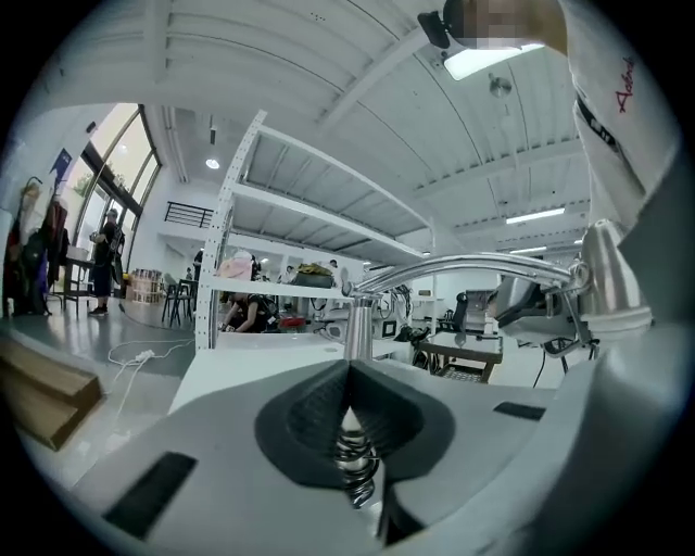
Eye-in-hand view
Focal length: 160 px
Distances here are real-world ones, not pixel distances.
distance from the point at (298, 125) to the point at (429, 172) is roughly 1.93 m
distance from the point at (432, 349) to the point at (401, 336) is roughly 0.30 m
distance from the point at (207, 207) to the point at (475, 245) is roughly 9.14 m
